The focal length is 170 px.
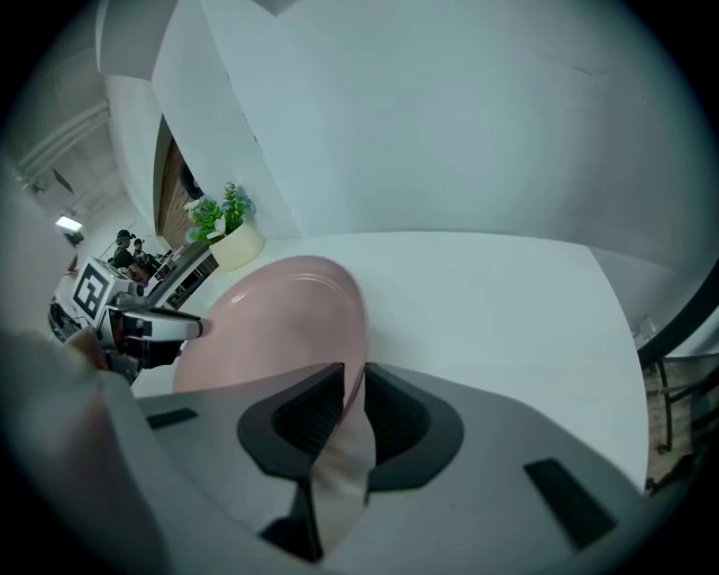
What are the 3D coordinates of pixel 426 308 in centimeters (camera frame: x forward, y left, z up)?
(15.8, -6.5, -2.5)

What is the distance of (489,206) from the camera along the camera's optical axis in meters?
0.204

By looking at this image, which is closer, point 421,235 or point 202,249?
point 421,235

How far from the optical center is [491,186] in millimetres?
185

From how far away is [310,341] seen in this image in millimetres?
153

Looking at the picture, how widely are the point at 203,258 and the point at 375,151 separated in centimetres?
130.8

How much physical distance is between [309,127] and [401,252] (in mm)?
236

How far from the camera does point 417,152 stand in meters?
0.193

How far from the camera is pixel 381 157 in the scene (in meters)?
0.213

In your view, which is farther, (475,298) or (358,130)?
(358,130)

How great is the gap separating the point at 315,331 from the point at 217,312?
0.165 metres

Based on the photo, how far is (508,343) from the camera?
109mm

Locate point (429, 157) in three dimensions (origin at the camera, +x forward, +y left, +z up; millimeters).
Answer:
(193, -97, 171)

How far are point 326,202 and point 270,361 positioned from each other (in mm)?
265

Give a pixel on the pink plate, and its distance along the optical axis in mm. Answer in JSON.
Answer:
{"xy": [275, 316], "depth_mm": 183}

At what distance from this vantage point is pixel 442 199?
0.748 ft

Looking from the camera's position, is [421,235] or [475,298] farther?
[421,235]

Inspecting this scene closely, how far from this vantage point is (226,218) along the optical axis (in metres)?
0.306
